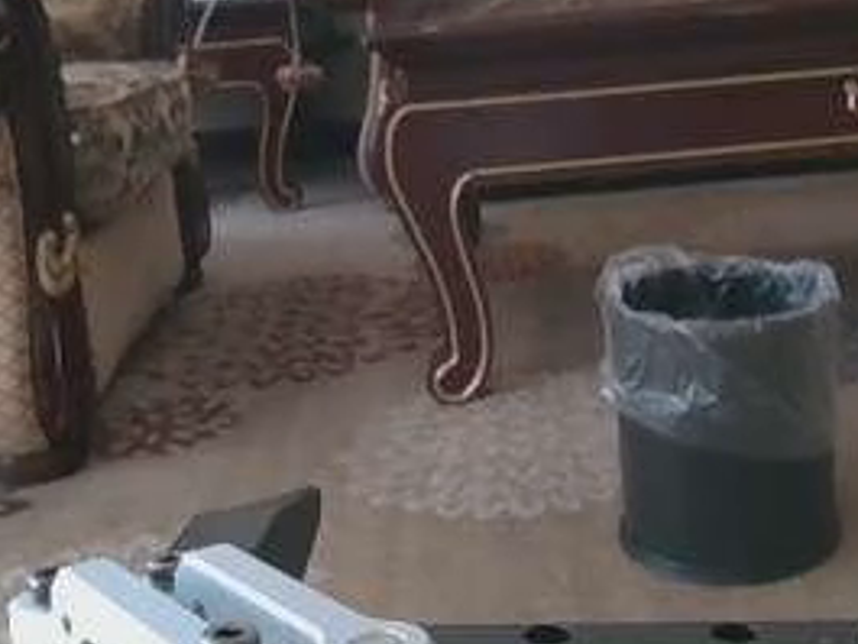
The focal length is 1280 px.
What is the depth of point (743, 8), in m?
1.605
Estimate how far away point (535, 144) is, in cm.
165.3
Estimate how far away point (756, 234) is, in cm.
246.6
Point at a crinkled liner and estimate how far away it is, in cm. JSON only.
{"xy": [717, 341], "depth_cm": 114.6}
